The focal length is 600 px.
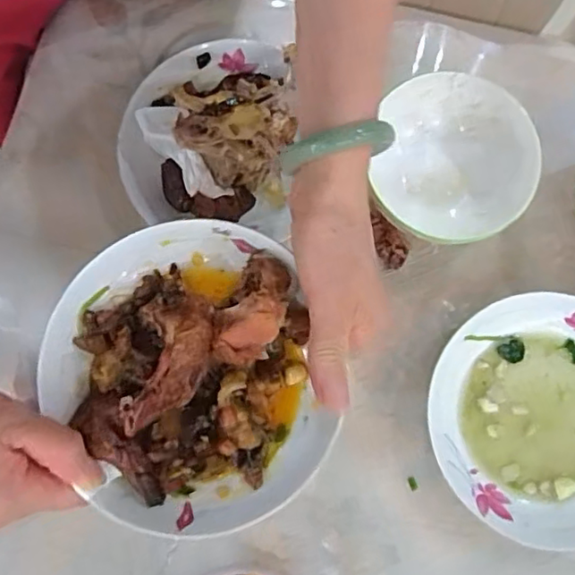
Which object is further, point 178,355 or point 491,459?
point 491,459

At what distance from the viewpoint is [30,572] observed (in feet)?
1.479

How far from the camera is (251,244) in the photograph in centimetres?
34.3

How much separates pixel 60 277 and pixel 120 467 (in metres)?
0.194

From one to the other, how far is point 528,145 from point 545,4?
472 millimetres

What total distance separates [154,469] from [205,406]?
43 mm

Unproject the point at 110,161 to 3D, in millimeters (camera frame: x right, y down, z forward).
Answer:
(-144, -103, 488)

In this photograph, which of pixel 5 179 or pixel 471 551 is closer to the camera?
pixel 471 551

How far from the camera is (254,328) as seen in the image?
318 mm

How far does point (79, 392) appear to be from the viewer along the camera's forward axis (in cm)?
34.9

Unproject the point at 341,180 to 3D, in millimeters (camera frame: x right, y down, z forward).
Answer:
(28, -56, 310)

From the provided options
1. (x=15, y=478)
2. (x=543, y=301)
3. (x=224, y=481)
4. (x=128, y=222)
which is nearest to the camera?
(x=15, y=478)

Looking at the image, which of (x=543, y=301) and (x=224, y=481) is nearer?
(x=224, y=481)

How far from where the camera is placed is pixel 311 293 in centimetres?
31.6

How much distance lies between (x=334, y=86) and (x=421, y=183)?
188mm

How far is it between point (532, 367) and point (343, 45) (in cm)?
28.1

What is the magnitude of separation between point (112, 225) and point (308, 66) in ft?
0.760

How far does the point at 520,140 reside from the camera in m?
0.427

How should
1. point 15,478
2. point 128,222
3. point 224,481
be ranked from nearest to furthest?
point 15,478, point 224,481, point 128,222

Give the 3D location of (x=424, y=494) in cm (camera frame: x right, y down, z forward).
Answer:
(10.0, 15.0, 44.6)

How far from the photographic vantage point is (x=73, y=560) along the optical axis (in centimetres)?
45.0

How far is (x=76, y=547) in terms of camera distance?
1.478 ft

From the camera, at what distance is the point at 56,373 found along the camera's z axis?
342 millimetres
